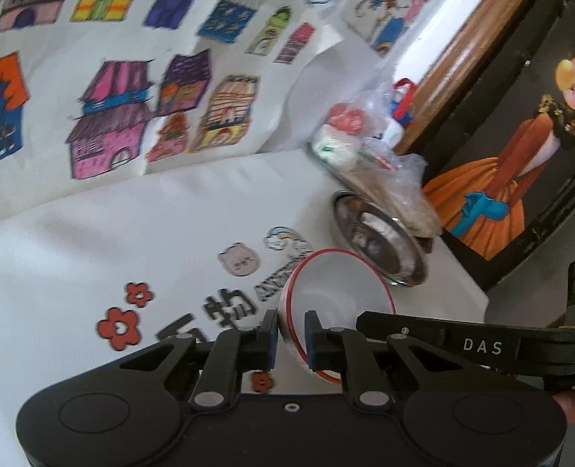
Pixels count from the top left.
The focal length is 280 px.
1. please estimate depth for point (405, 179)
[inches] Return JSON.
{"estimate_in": 18.4}
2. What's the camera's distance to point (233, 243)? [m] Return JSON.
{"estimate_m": 0.263}
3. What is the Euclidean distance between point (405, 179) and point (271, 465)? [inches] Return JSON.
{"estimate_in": 19.7}
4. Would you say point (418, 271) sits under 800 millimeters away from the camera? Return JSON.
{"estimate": true}
